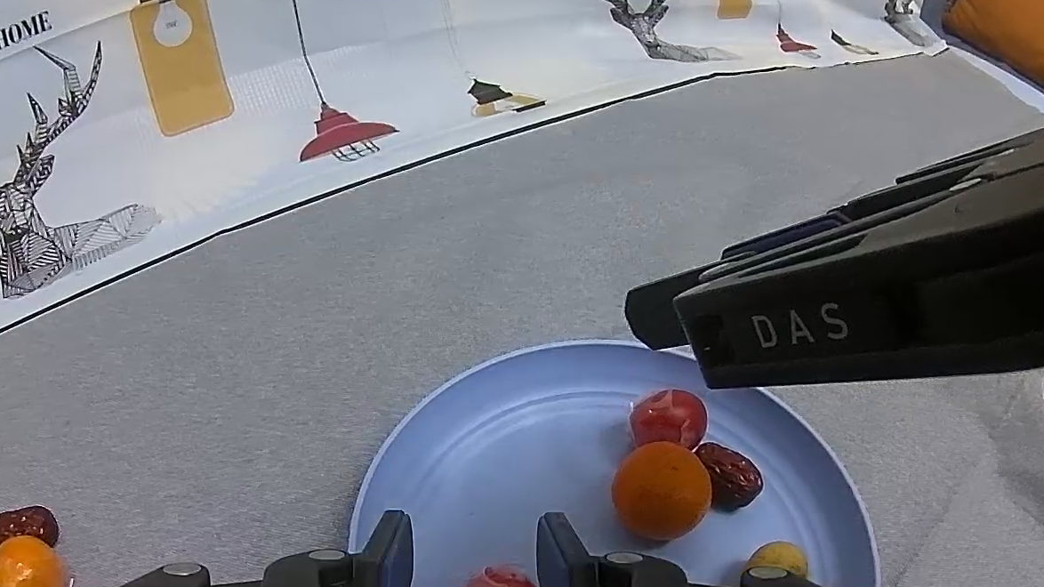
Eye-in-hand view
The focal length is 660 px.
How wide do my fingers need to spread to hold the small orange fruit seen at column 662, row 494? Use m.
~0.039 meters

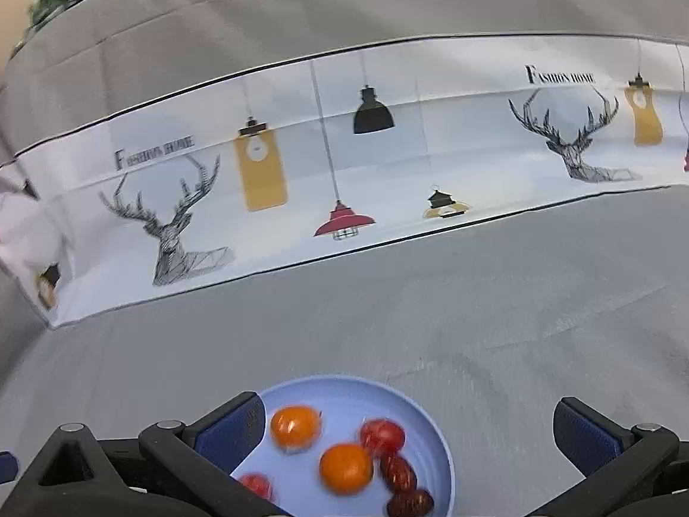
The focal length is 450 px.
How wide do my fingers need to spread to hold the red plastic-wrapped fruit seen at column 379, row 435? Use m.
~0.033 meters

